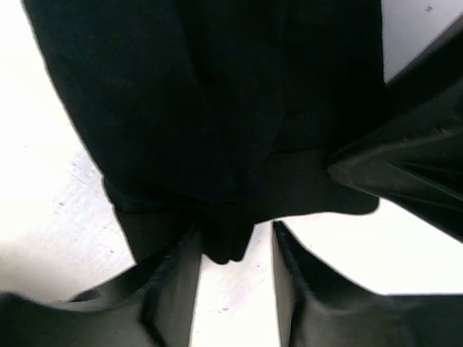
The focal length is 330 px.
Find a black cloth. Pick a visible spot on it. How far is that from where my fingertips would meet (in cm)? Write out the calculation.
Where the fingertips would meet: at (237, 225), depth ~ 14.8 cm
Black cloth: at (210, 81), depth ~ 11.5 cm
Forward = object depth - fingertip depth = 11.5 - 14.8 = -3.3 cm
Right of the fingertips ~ -0.8 cm
Down from the fingertips ~ -5.5 cm
Distance = sqrt(forward**2 + right**2 + down**2) = sqrt((-3.3)**2 + (-0.8)**2 + (-5.5)**2) = 6.5 cm
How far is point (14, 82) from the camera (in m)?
0.117
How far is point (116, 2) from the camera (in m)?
0.094
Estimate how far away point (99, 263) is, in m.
0.151
